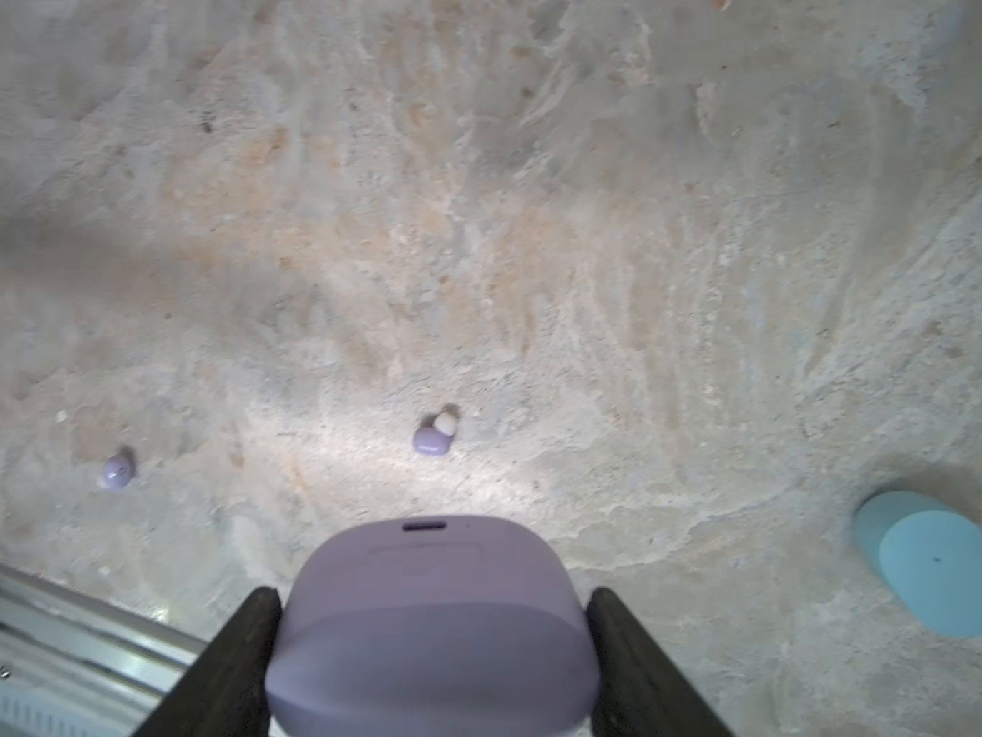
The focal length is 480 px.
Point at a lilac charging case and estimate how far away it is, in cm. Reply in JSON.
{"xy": [430, 634], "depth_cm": 8.1}
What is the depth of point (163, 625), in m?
0.348
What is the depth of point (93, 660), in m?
0.367
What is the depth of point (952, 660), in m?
0.234
